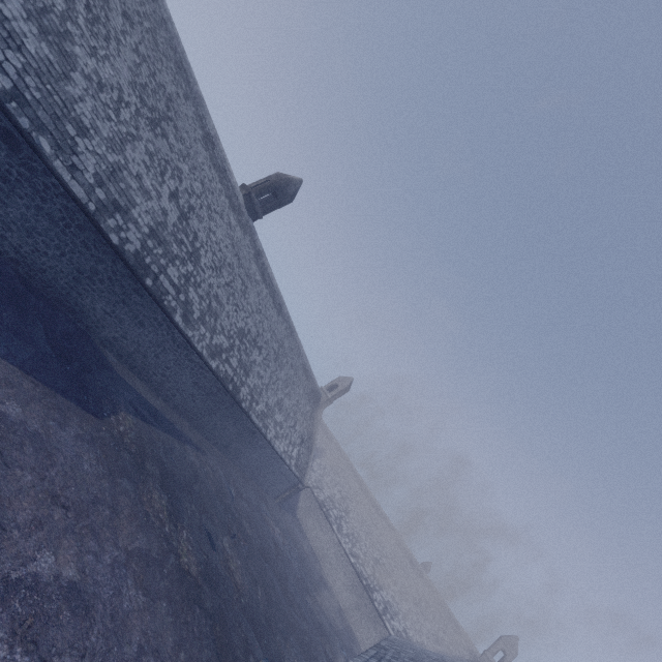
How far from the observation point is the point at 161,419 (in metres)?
15.3

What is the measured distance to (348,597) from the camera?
32719mm

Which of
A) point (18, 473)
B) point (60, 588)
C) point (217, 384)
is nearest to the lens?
point (60, 588)

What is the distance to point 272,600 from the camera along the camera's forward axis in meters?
15.7

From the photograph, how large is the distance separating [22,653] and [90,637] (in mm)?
1426

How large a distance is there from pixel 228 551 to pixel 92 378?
9.02 metres

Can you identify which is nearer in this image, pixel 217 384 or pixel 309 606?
pixel 217 384

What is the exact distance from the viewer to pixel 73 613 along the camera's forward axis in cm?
598

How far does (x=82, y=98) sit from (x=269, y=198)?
11.7 metres

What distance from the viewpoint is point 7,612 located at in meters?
5.00

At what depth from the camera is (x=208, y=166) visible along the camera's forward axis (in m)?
16.7

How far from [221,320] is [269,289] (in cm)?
652

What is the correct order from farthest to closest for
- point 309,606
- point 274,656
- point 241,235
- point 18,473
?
point 309,606, point 241,235, point 274,656, point 18,473

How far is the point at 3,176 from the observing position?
366 inches

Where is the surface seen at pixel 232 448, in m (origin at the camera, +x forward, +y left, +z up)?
(22.53, 6.72, -7.99)

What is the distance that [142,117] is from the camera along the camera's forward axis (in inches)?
493

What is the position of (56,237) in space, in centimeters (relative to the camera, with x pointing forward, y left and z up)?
(1073, 890, 303)

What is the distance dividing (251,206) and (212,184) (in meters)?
3.31

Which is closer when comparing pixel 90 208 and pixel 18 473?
pixel 18 473

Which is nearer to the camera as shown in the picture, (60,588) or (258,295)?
(60,588)

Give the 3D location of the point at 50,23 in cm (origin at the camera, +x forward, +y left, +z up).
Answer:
(938, 795, 872)

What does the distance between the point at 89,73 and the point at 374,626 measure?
42873mm

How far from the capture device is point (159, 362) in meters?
15.5
